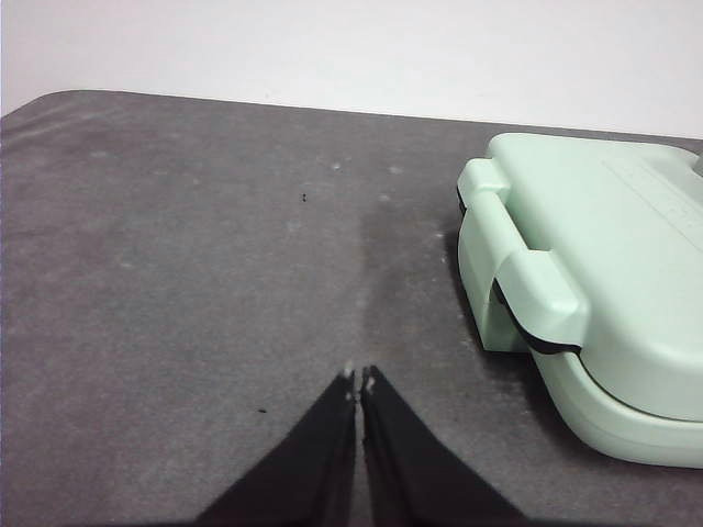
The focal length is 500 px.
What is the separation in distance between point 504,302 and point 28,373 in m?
0.251

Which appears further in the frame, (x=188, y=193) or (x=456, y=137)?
(x=456, y=137)

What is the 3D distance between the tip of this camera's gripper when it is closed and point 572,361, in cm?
14.3

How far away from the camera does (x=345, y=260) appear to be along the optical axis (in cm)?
37.8

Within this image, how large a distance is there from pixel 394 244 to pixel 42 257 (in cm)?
25.6

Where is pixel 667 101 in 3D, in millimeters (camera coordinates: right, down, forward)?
(431, -229, 703)

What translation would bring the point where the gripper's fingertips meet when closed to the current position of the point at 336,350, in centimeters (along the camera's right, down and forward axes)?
(-1.5, 2.2, 17.3)

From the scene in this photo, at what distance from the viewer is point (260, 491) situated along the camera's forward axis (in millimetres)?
72

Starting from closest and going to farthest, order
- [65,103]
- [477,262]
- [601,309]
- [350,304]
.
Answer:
[601,309] < [477,262] < [350,304] < [65,103]

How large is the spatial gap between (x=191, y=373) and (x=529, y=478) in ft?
0.592

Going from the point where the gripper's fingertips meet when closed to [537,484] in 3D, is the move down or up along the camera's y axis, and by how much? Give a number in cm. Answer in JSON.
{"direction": "down", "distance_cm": 7.3}

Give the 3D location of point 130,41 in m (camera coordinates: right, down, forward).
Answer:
(-0.292, -0.284, 0.638)

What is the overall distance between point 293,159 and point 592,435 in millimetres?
400

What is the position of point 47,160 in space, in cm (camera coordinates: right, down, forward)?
(-29.7, -9.8, 47.7)

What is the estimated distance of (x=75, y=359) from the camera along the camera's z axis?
27.4cm

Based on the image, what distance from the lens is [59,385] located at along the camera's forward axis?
0.258m

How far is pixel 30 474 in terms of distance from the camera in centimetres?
21.7

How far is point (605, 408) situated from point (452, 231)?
0.235m

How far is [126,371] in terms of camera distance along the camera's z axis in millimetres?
270

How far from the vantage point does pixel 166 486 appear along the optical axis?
0.219 m

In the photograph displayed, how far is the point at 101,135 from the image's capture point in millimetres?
543

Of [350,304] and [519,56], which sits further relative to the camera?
[519,56]

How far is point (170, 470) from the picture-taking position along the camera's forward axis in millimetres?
225

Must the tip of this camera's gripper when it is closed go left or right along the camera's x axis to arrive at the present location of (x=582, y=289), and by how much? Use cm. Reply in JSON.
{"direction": "right", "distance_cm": 10.0}

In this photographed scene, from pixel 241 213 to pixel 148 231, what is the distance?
7.4 centimetres

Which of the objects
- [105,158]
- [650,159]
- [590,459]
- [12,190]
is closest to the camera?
[590,459]

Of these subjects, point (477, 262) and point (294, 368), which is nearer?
point (294, 368)
